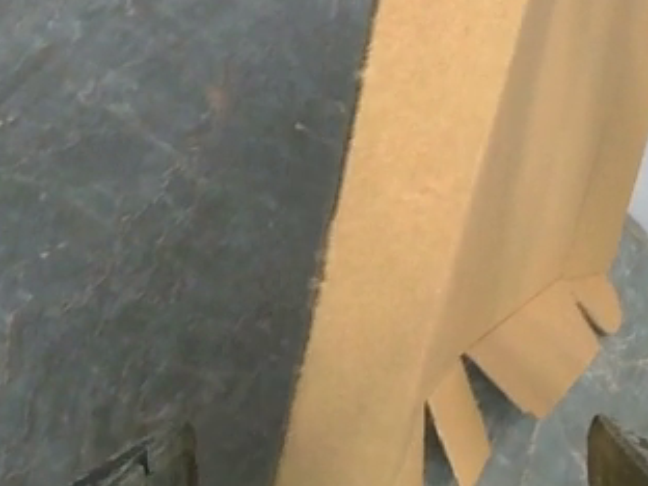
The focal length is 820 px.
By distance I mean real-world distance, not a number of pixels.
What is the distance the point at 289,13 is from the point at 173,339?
30.1 cm

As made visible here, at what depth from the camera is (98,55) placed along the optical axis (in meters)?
0.487

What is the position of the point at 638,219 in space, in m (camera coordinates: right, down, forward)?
(0.290, -0.023, 0.736)

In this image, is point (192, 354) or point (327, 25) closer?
point (192, 354)

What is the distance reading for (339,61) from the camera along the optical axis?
60.4 centimetres

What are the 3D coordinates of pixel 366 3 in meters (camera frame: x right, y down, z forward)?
(0.035, -0.189, 0.670)

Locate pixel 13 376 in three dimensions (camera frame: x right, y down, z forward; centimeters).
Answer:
(-13.0, 5.7, 34.9)

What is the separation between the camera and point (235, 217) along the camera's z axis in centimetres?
46.5

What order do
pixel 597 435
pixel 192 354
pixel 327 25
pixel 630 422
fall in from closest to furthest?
pixel 597 435
pixel 192 354
pixel 630 422
pixel 327 25

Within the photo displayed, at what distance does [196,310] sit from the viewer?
41.4 centimetres

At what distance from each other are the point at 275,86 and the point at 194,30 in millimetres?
60

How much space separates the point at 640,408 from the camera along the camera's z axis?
54.4 centimetres

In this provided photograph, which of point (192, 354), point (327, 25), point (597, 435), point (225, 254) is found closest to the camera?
point (597, 435)

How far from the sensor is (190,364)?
1.290ft

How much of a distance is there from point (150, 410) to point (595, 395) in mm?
307

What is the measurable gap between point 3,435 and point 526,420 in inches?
11.62

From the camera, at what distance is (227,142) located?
49.7 centimetres

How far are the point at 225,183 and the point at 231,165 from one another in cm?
1.6

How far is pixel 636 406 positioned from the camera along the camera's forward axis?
0.544 m

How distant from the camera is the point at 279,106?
0.539 m

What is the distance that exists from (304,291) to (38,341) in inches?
5.79

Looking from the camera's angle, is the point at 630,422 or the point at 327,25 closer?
the point at 630,422
